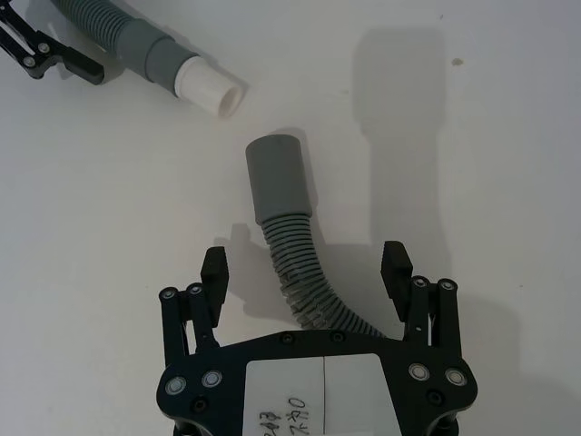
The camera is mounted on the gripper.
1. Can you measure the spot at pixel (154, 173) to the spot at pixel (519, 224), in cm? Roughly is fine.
18 centimetres
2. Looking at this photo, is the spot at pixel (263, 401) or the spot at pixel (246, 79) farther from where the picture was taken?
The spot at pixel (246, 79)
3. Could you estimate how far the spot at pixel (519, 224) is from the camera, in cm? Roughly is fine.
16 centimetres
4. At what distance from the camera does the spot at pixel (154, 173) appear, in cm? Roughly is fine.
19 centimetres
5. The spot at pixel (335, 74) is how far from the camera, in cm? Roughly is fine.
18 centimetres
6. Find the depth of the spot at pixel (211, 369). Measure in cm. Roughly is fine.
11 centimetres
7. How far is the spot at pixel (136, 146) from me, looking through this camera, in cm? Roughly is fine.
19 centimetres
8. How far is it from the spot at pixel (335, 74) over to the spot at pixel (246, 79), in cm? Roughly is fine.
5 centimetres
